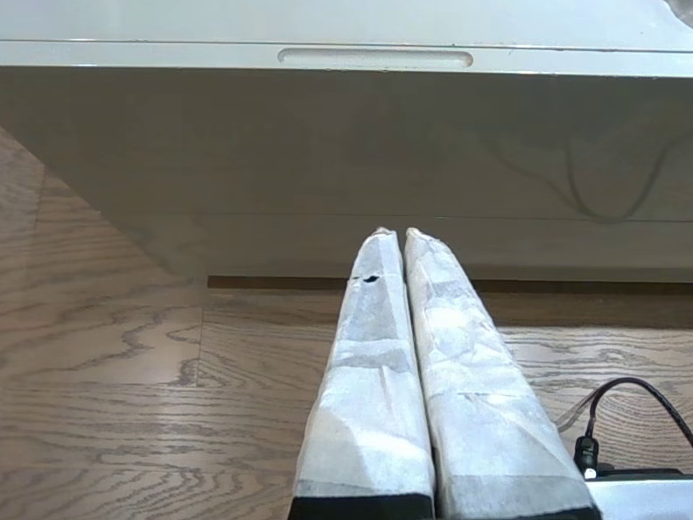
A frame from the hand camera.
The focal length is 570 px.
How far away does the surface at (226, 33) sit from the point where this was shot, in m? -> 0.370 m.
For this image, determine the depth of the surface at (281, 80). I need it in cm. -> 37.6 cm.
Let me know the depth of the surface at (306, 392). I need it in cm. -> 90.3 cm.
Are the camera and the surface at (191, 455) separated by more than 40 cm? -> Yes.
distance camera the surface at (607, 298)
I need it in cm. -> 95.0 cm.
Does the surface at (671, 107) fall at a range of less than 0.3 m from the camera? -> No.
